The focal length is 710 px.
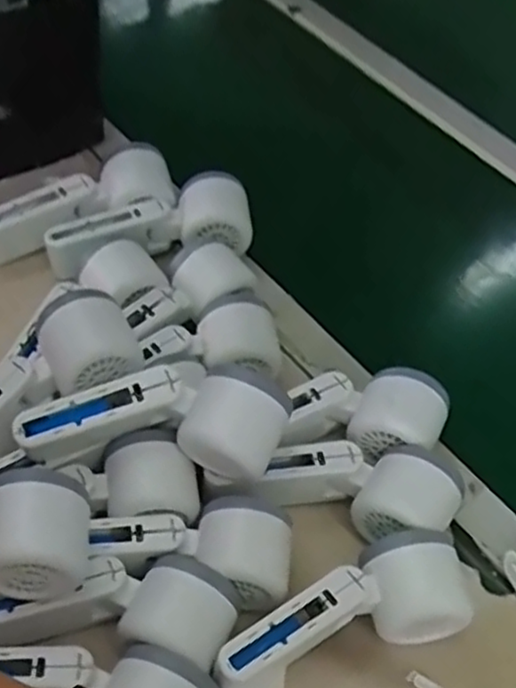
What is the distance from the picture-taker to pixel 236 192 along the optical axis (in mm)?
583

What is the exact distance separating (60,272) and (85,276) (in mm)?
33

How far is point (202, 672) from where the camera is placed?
368 millimetres

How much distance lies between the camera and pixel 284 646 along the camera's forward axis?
1.215ft

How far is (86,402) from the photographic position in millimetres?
415

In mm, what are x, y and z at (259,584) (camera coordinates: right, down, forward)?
(2, 140, 403)

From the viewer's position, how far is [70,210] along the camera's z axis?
0.577m

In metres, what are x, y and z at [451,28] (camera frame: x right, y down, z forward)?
(0.294, -0.477, 1.235)

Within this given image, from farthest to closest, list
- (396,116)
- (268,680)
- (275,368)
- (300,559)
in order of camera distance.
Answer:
1. (396,116)
2. (275,368)
3. (300,559)
4. (268,680)

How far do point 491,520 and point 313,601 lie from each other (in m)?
0.164

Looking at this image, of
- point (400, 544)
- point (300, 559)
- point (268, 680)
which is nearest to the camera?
point (268, 680)

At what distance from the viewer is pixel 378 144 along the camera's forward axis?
3.582 ft

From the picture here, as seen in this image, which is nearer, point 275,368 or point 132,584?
point 132,584

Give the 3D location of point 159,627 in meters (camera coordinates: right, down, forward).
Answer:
(-0.053, 0.153, 0.366)

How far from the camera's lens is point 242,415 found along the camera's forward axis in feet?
1.392

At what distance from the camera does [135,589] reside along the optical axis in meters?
0.389

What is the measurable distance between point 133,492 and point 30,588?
8.9cm

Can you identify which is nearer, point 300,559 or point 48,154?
point 300,559

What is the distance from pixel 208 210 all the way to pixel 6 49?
0.623 ft

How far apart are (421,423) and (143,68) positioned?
1.178 meters

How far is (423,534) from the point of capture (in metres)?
0.422

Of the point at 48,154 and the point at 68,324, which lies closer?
the point at 68,324
